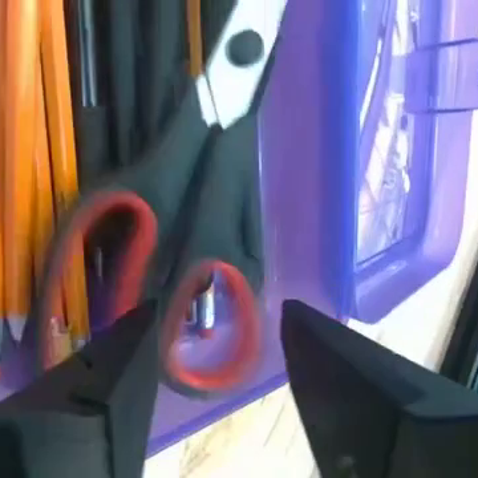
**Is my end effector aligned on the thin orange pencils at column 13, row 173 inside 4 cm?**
Nope

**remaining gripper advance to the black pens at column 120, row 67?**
4.3 cm

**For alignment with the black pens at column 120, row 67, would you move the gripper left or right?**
Left

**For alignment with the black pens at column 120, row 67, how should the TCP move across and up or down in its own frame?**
Left 2.9 cm, up 5.9 cm

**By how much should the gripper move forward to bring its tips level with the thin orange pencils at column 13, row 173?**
1.6 cm

